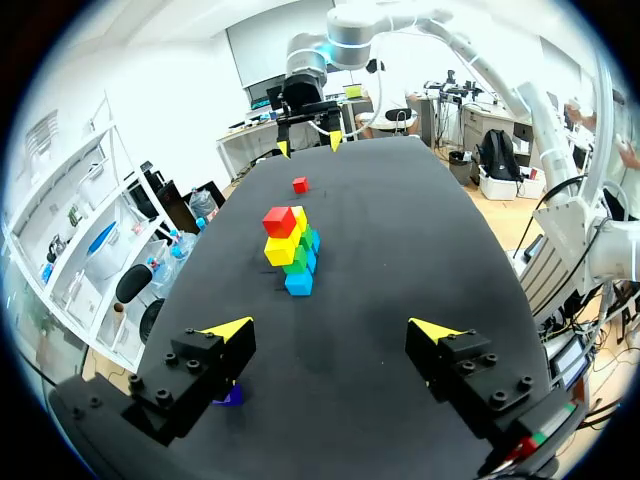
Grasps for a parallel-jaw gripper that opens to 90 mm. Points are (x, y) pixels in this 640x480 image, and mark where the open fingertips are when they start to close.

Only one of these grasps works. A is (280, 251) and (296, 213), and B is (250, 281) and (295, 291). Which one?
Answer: A

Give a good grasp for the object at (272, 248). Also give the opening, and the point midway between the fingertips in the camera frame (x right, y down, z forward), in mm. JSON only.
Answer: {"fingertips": [[262, 233], [309, 222]], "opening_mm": 71, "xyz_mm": [-61, -23, 289]}

